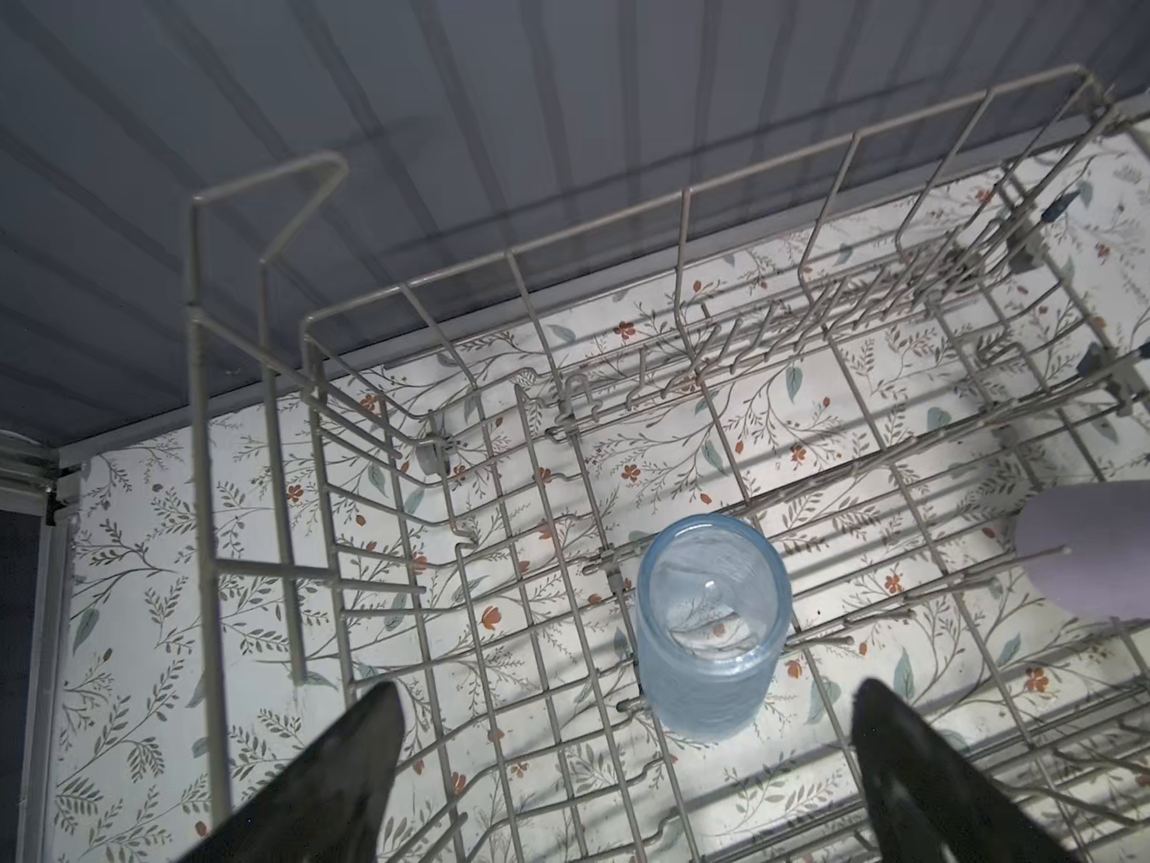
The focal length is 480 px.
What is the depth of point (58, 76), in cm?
23.6
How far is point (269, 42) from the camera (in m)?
0.251
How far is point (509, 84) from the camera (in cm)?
30.6
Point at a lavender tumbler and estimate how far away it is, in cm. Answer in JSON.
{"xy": [1126, 570], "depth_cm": 25.7}
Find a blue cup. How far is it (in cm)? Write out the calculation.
Pixel: (714, 609)
Endpoints: (639, 622), (787, 633)
Apparent span = sqrt((787 - 639)^2 + (633 - 622)^2) = 148 px
True span: about 6.0 cm
Distance = focal length * true span / apparent span = 480 * 6.0 / 148 = 19.5 cm
